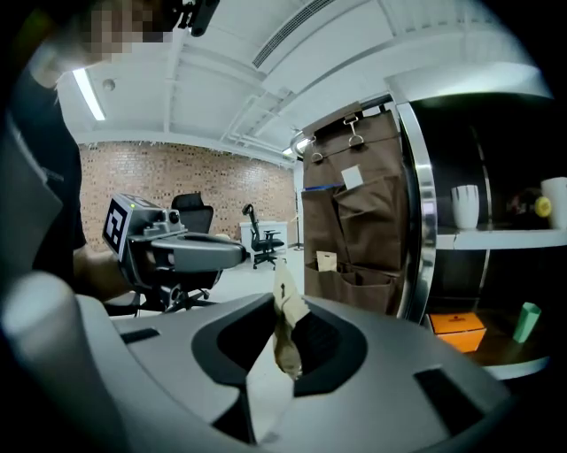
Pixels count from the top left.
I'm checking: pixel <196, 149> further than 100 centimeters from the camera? Yes
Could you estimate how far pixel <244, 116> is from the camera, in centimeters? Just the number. 186.7
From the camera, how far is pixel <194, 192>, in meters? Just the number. 2.310
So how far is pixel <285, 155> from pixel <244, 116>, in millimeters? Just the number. 1672
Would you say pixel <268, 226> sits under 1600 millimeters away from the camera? No
